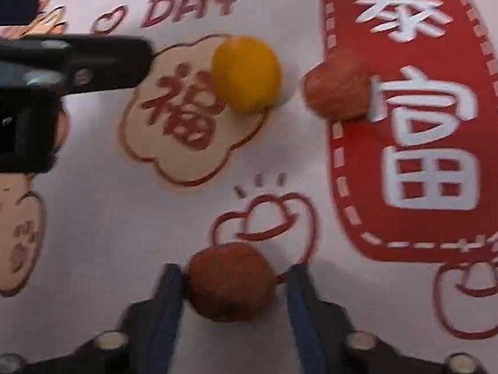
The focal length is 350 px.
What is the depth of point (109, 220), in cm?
16.4
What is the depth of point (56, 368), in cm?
6.9
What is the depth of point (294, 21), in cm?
17.9
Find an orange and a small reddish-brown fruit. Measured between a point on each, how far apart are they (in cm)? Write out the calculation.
Orange: at (247, 73), depth ≈ 14.2 cm
Small reddish-brown fruit: at (230, 290), depth ≈ 11.5 cm
Difference across the image ≈ 8.2 cm
Depth difference = 14.2 − 11.5 = 2.7 cm
Distance = √(difference across the image² + depth difference²) = √(8.2² + 2.7²) = 8.6 cm
